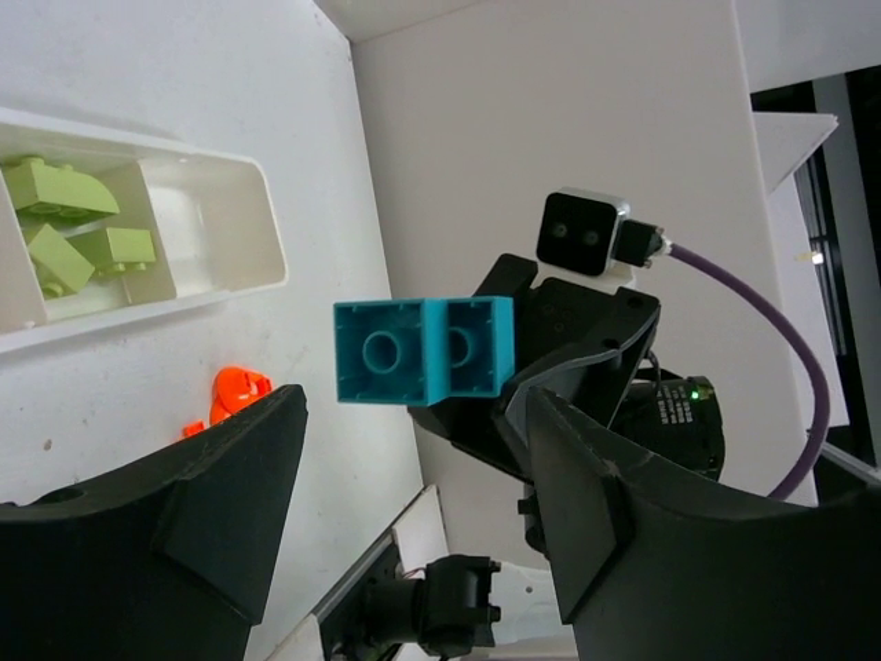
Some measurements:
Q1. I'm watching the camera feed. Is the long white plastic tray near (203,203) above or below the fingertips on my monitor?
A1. Above.

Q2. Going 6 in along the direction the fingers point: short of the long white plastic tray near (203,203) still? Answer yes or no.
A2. Yes.

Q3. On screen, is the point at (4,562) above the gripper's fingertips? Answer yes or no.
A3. No.

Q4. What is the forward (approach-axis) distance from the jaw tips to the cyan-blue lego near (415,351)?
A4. 1.8 cm.

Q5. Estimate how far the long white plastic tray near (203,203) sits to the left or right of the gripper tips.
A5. Left 18.1 cm.

